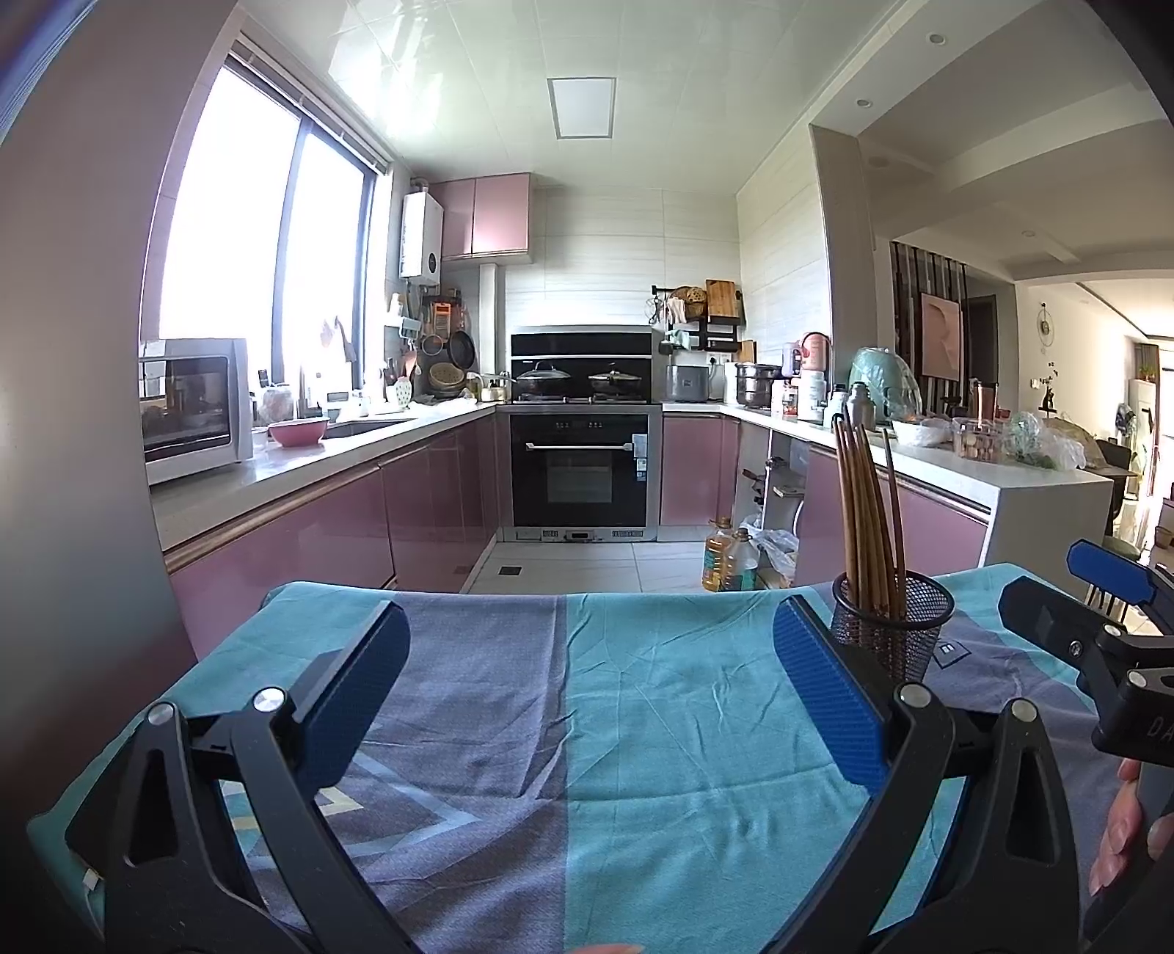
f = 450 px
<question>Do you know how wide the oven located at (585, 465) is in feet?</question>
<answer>About 2.8 ft</answer>
